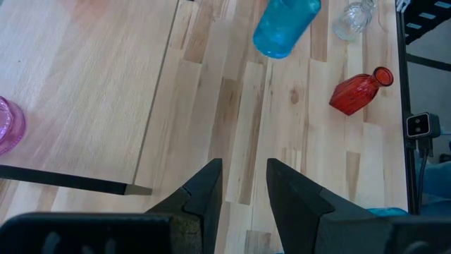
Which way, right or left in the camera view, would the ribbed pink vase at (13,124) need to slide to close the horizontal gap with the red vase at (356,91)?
Right.
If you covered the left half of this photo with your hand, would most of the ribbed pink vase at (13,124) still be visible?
No.
